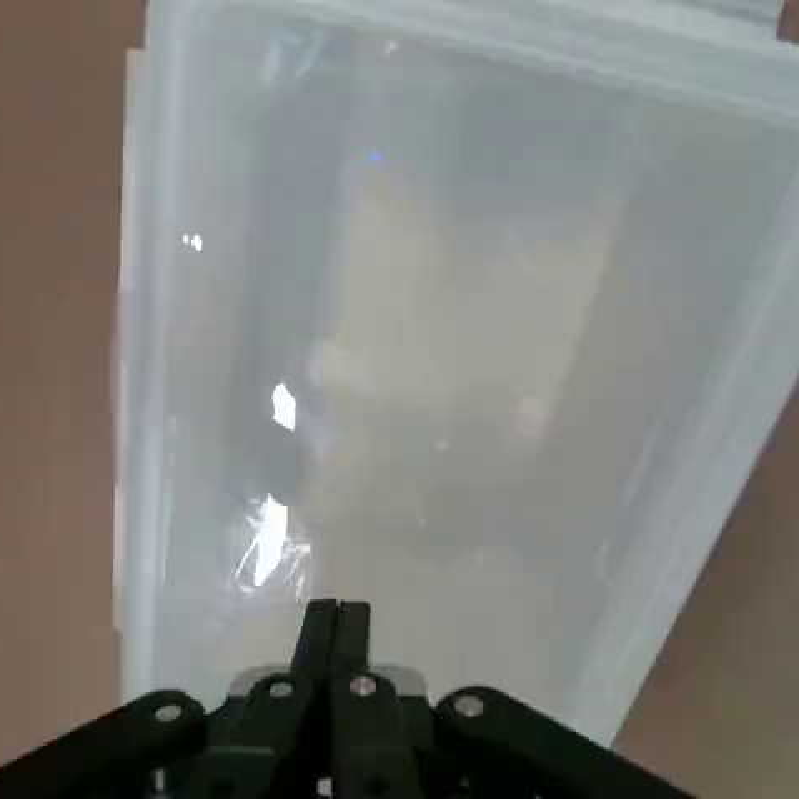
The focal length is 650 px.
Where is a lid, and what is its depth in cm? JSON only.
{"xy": [476, 333], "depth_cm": 25.4}
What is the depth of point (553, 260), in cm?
24.3
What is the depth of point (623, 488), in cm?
28.5
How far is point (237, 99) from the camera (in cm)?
23.1
